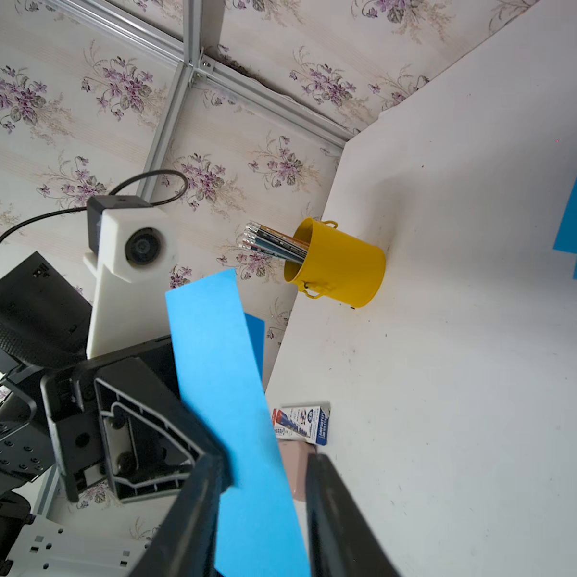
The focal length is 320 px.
Distance from the claw tips to the yellow pencil cup @ (341,271) is estimated at 367 millimetres.
